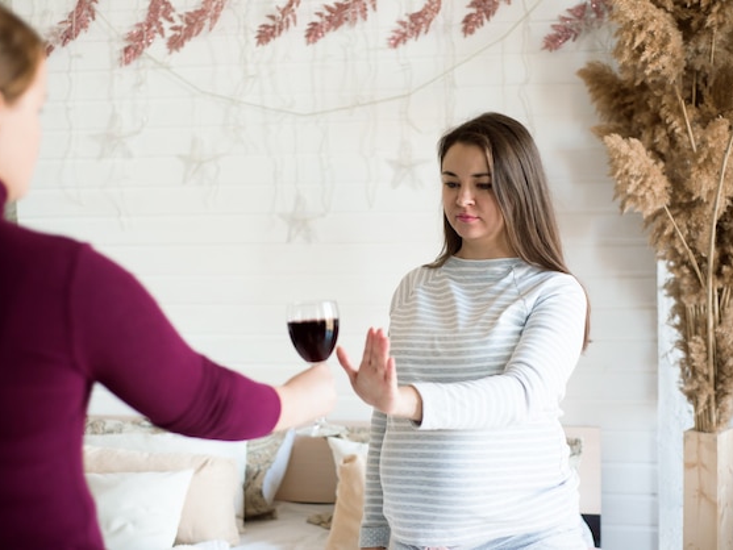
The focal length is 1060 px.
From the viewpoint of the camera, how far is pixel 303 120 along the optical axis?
3.87 meters

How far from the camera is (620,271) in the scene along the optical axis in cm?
364

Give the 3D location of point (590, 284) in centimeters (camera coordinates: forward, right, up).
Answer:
(367, 77, -3)

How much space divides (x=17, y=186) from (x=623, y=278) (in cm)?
280

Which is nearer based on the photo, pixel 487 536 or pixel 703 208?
pixel 487 536

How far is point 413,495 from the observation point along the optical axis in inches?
82.5

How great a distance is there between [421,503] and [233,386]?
0.94m

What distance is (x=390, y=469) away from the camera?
2155 millimetres

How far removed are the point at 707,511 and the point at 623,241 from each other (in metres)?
0.96

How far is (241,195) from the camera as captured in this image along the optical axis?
3929mm

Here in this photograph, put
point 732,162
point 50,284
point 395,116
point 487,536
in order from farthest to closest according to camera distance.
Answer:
point 395,116 → point 732,162 → point 487,536 → point 50,284

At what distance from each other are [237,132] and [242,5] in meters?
0.46

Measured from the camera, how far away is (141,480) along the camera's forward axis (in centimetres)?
330

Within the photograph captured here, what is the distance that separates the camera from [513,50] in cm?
370

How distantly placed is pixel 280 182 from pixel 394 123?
47cm

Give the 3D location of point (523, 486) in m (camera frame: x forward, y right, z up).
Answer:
(2.07, 0.31, -0.41)

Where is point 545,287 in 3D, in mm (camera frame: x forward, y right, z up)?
(2168, 366, -26)

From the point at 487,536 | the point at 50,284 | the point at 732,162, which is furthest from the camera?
the point at 732,162

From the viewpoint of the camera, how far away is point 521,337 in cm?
209

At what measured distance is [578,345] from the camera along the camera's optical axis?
84.5 inches

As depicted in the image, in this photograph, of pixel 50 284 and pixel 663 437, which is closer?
pixel 50 284

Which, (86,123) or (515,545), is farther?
(86,123)

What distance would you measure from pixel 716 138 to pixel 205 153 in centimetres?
184
